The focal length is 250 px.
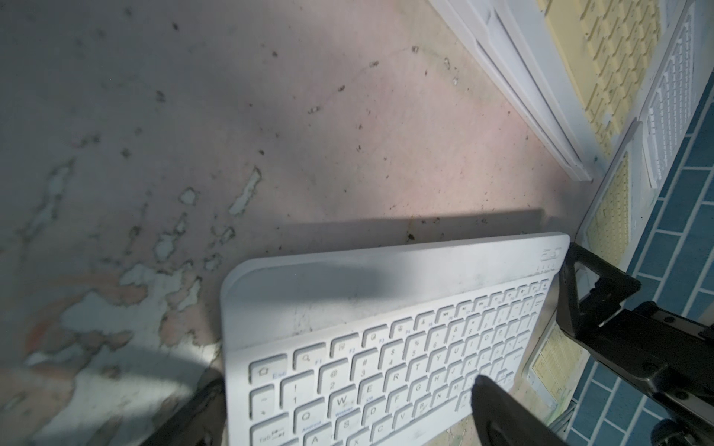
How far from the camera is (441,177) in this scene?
0.128 m

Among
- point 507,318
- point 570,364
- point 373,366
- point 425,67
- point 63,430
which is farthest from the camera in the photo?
point 570,364

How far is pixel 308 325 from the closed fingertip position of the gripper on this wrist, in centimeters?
2.6

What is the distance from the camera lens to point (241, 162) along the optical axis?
0.255ft

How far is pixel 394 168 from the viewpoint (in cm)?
11.0

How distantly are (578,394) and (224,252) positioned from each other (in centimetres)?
85.0

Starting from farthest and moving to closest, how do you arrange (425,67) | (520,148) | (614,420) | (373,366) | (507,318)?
(614,420) → (507,318) → (520,148) → (373,366) → (425,67)

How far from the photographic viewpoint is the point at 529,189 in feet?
0.603

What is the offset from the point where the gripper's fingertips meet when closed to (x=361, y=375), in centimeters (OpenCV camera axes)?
(0.6, 1.6, 3.4)

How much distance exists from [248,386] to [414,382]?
0.106 meters

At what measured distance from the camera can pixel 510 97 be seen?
0.456 ft

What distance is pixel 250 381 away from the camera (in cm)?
9.8

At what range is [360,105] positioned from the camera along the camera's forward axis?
3.68 inches

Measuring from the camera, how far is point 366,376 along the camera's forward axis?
13.2 cm

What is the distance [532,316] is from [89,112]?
284 millimetres

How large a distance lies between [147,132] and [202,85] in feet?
0.060

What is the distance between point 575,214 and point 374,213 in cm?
26.2

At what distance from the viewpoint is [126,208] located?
0.215 feet

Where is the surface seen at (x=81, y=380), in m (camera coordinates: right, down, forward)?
(-0.075, 0.037, 0.070)

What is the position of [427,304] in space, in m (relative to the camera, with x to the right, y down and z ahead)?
(0.044, 0.036, 0.143)

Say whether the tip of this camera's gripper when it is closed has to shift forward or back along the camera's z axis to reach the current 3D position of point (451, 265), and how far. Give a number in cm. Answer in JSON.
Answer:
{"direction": "forward", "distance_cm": 5.0}

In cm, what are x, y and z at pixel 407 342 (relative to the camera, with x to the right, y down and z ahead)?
(3.3, 5.6, 14.3)

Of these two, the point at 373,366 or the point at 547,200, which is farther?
the point at 547,200

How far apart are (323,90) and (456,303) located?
0.137m

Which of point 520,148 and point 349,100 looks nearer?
point 349,100

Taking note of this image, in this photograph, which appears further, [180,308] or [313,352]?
[313,352]

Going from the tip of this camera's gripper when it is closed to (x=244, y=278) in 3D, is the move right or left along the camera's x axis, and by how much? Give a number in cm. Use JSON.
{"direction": "left", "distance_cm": 3.6}
